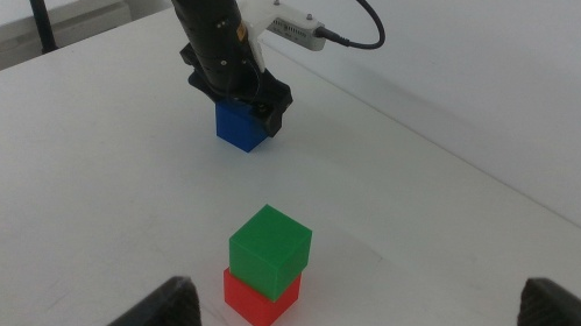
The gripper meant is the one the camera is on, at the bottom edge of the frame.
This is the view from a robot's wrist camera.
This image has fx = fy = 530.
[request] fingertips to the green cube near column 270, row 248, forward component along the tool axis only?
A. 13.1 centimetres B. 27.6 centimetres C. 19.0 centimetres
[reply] B
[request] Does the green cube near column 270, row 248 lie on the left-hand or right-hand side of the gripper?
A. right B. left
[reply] B
